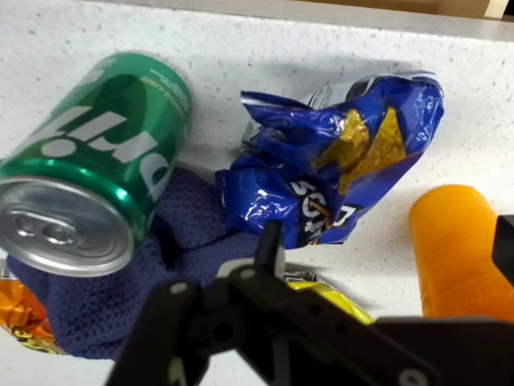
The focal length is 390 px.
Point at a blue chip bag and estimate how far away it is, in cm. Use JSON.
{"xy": [334, 145], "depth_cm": 18.9}
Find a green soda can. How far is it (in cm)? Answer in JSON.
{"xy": [66, 204], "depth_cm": 14.1}
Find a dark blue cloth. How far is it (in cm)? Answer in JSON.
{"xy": [191, 243], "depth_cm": 23.8}
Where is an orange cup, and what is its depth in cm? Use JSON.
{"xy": [465, 288], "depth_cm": 22.0}
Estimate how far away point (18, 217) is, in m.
0.143
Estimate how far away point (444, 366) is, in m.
0.083
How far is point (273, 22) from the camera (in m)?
0.203
